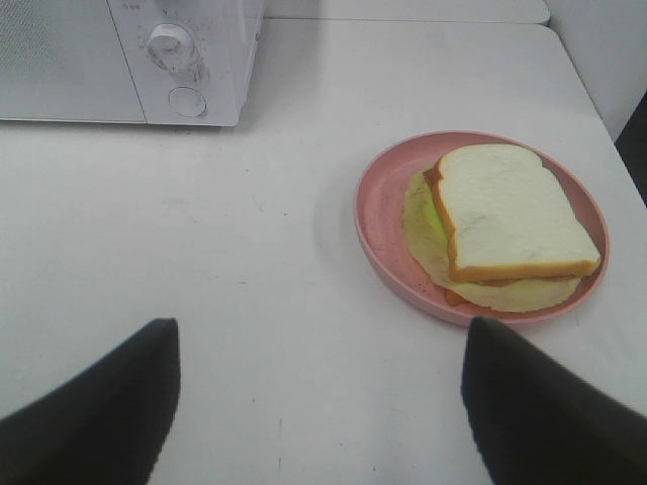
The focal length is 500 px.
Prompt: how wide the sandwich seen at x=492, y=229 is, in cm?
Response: Roughly 13.0cm.

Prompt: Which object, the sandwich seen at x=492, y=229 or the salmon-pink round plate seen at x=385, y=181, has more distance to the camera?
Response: The salmon-pink round plate, it's more distant.

